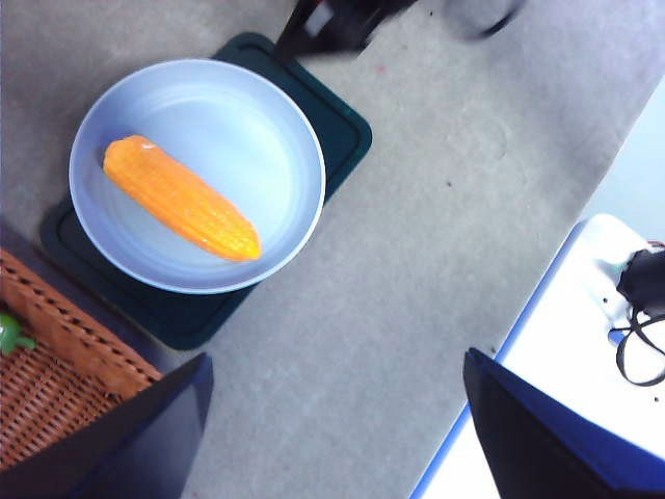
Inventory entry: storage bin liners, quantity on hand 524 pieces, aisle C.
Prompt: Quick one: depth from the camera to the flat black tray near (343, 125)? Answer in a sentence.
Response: Looking through the camera, the flat black tray near (343, 125) is about 45.7 cm away.

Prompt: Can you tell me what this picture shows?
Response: A yellow-orange ear of corn sits in a pale blue dish on a dark tray, with a brown woven basket to the left and a white surface with a black object on the right.

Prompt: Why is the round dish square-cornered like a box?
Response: It isn't; it's round, without corners.

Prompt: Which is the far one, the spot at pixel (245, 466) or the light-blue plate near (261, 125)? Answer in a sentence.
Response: Comparing how far the spot at pixel (245, 466) and the light-blue plate near (261, 125) are from the camera, the farther is the light-blue plate near (261, 125).

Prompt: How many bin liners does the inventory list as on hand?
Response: The inventory lists 524 pieces on hand.

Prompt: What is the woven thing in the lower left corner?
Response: A brown basket.

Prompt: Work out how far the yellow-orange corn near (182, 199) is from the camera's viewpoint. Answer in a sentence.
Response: The range from the camera to the yellow-orange corn near (182, 199) is 36.8 cm.

